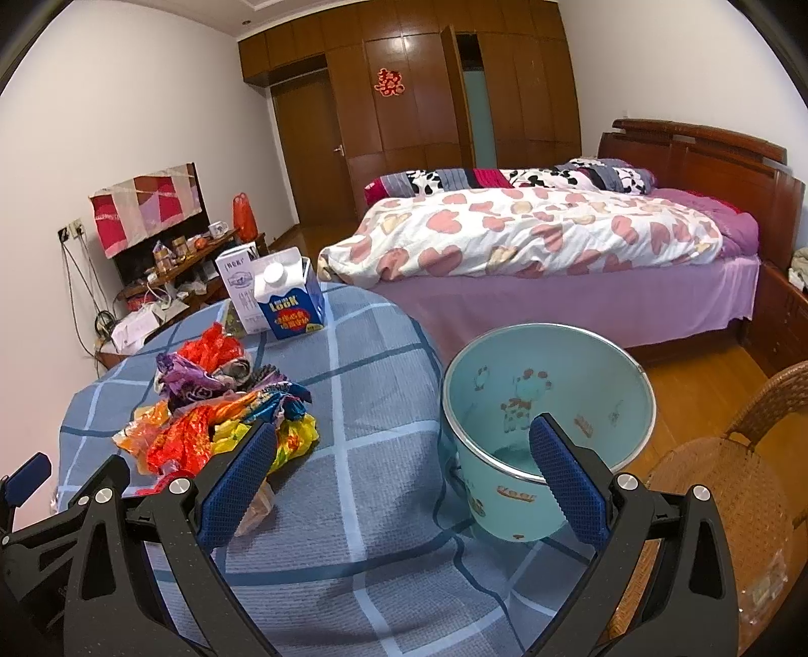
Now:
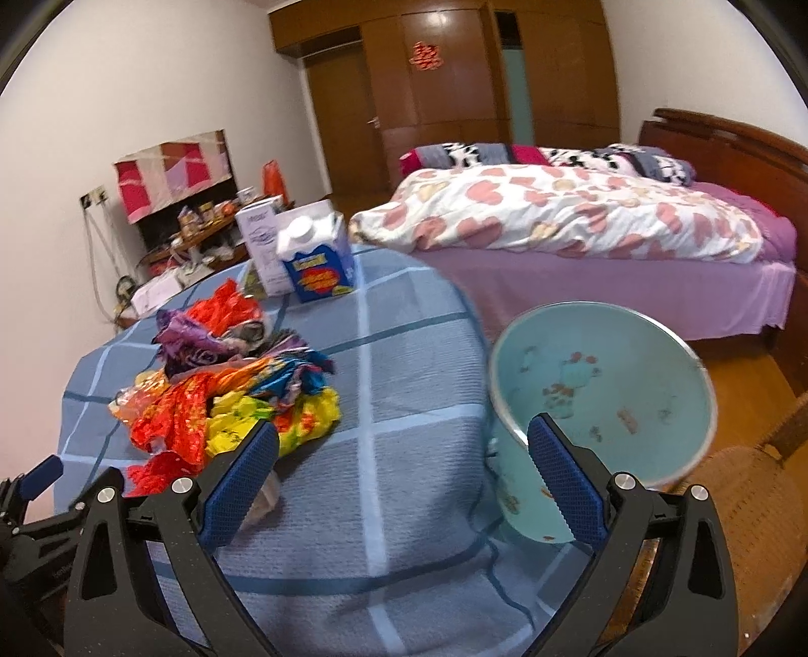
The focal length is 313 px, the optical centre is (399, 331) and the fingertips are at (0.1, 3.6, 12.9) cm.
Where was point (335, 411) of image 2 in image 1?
[314, 433]
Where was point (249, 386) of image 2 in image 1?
[243, 416]
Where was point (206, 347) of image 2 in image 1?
[204, 385]
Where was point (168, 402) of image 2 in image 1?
[178, 431]
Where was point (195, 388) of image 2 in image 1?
[198, 419]
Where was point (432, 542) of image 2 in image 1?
[401, 533]
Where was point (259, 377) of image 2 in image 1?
[250, 408]
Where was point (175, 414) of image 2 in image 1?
[184, 440]
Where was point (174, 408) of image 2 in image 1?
[183, 436]
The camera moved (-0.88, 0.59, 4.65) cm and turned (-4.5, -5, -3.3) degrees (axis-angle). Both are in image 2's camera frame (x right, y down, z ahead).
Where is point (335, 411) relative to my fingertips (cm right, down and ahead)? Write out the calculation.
Match in image 1: (314, 433)
Lens distortion: too large to triangulate
Estimated depth ≈ 21.2 cm
Right of the camera ≈ -4.5 cm
Down from the camera ≈ 5.6 cm
From the fingertips = (right, down, depth) - fingertips = (-4.5, 5.6, 21.2) - (0.1, 3.6, 12.9) = (-4.6, 2.0, 8.3) cm
Would closing now pinch that exact spot? no
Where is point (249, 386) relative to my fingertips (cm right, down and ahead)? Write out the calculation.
Match in image 1: (243, 416)
Lens distortion: too large to triangulate
Estimated depth ≈ 18.4 cm
Right of the camera ≈ -9.7 cm
Down from the camera ≈ 3.6 cm
From the fingertips = (right, down, depth) - fingertips = (-9.7, 3.6, 18.4) - (0.1, 3.6, 12.9) = (-9.8, 0.0, 5.5) cm
Would closing now pinch that exact spot? no
